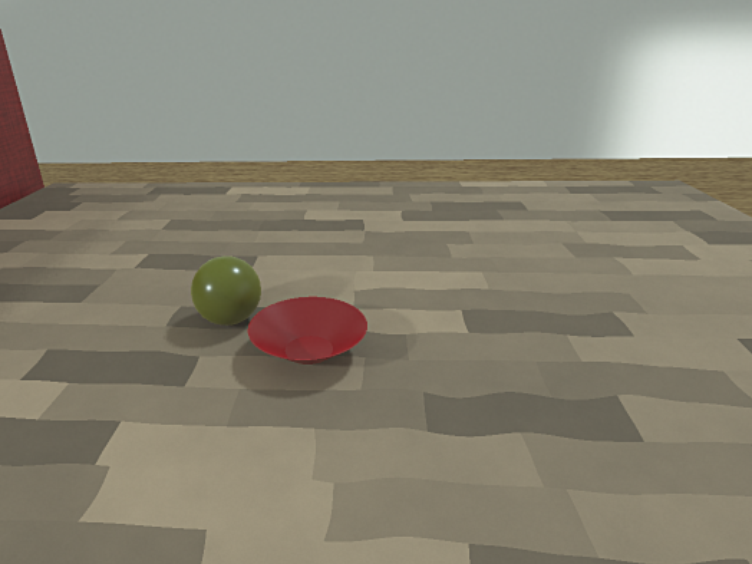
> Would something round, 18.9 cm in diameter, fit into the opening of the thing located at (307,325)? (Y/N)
N.
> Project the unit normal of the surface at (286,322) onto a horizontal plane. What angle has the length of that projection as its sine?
Approx. 40 degrees.
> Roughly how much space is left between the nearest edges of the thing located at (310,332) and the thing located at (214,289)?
Approx. 1.2 cm.
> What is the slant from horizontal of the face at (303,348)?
Approx. 0 degrees.
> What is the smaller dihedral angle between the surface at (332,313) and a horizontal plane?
Approx. 40 degrees.
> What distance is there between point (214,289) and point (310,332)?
Approx. 8.2 cm.
